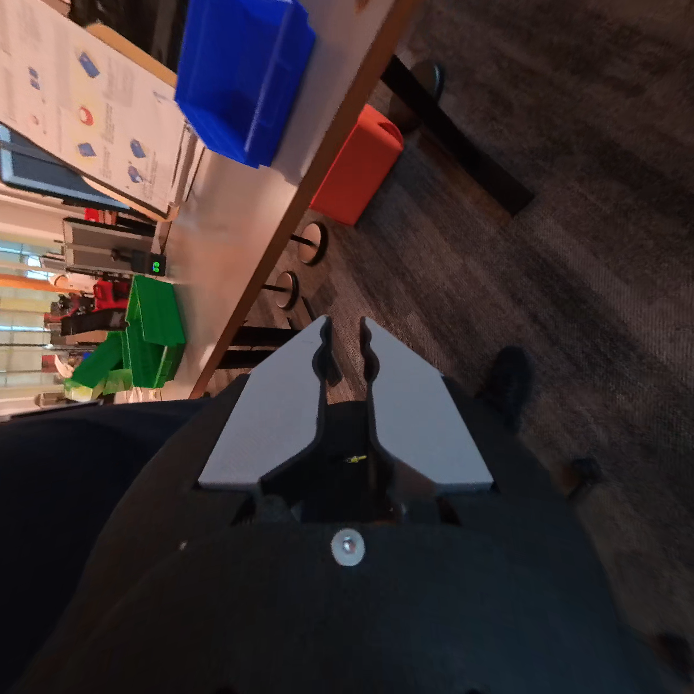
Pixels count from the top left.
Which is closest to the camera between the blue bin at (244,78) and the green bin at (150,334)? The blue bin.
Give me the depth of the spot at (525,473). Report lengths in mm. 67 mm.
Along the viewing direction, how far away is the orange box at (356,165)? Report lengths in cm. 117.6 cm.
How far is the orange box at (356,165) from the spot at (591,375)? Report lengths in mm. 1090 mm.
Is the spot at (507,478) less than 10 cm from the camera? Yes.
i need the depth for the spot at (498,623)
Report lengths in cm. 4.2 cm.
